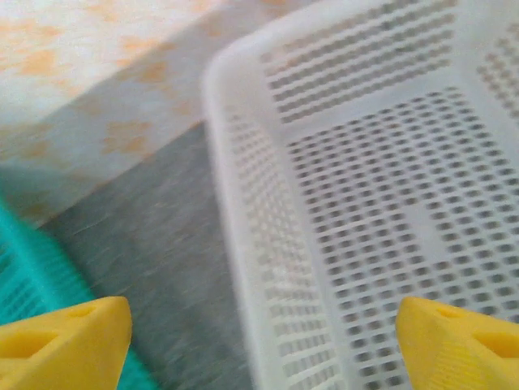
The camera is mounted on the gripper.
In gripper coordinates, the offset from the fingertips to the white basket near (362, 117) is 4in right, 0in up and 10in forward.
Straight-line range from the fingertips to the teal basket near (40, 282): 8in.
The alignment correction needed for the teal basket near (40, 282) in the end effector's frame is 6in left and 3in down.
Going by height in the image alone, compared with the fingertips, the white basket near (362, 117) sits higher.
